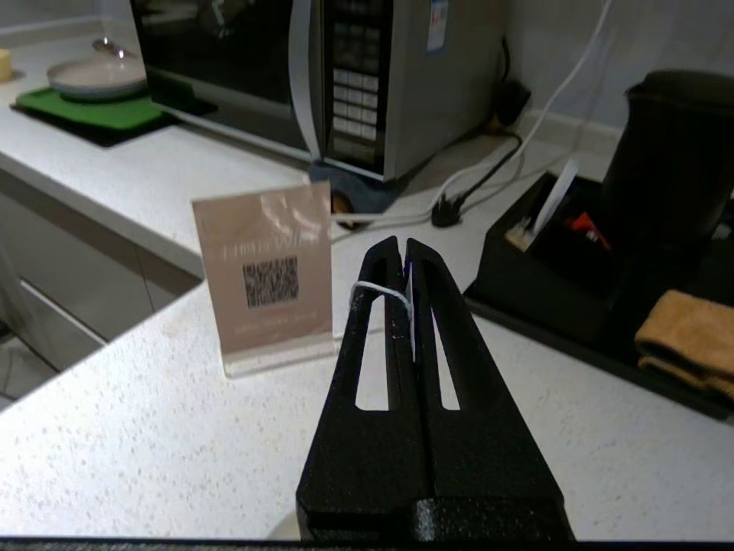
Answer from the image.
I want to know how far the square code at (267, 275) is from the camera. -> 15.6 inches or so.
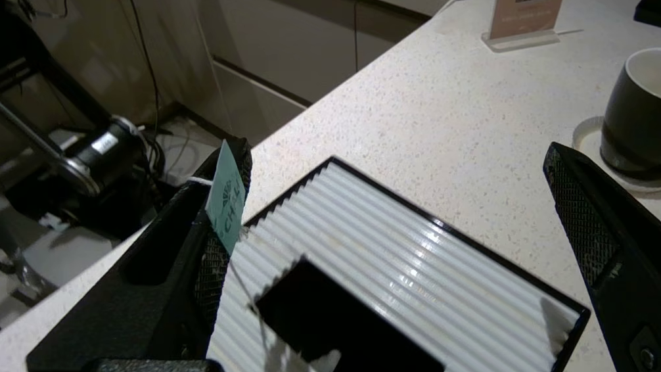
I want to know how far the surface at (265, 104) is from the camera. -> 50.8 inches or so.
